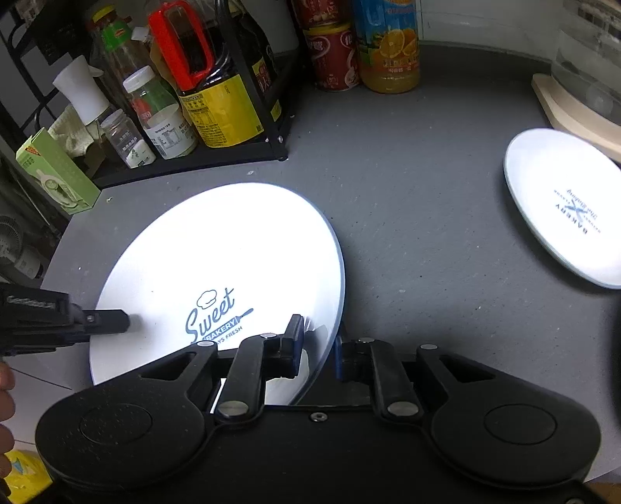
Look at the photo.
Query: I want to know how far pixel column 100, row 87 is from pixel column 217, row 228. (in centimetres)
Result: 32.6 centimetres
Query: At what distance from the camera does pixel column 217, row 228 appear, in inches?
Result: 8.1 inches
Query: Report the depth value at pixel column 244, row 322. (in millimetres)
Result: 174 millimetres
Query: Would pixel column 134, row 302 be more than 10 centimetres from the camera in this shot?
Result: yep
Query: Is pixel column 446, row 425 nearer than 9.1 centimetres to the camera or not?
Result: yep
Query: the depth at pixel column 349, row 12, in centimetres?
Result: 25.6 centimetres
